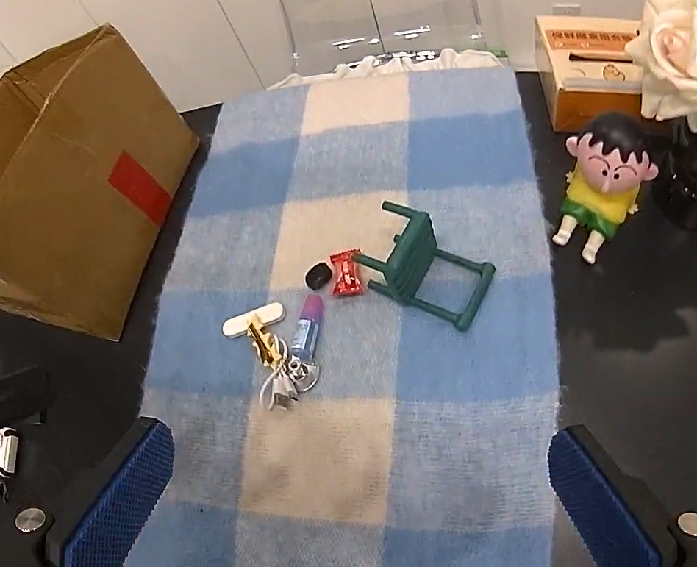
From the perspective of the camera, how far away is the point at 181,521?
0.349m

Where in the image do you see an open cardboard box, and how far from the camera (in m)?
[64,198], 0.365 m

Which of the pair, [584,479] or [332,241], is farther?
[332,241]

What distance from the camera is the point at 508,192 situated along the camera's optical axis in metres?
0.406

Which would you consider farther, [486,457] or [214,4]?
[214,4]

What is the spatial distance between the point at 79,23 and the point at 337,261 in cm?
137.1

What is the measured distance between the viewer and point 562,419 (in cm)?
31.0

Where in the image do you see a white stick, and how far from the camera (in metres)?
(253, 320), 0.402 metres

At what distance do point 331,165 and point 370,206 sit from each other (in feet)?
0.243

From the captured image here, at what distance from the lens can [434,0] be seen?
0.900m

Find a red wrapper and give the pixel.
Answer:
(345,273)

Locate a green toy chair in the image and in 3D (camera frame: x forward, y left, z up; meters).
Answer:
(420, 265), at (0.373, -0.060, 0.015)

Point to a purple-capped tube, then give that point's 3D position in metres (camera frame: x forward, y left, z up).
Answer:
(308, 331), at (0.381, 0.034, -0.040)

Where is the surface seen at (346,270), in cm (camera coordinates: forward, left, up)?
(39.8, 0.2, 1.1)

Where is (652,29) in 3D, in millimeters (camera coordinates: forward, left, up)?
(211, -196, 168)

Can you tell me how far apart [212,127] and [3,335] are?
43.8cm

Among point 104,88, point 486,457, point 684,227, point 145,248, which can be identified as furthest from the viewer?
point 145,248

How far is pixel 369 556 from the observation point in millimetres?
302

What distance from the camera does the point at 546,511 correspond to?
0.283 meters

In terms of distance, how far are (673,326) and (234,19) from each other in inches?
51.75

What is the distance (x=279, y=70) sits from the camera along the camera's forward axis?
133.2cm

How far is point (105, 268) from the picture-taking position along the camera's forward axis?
1.407ft
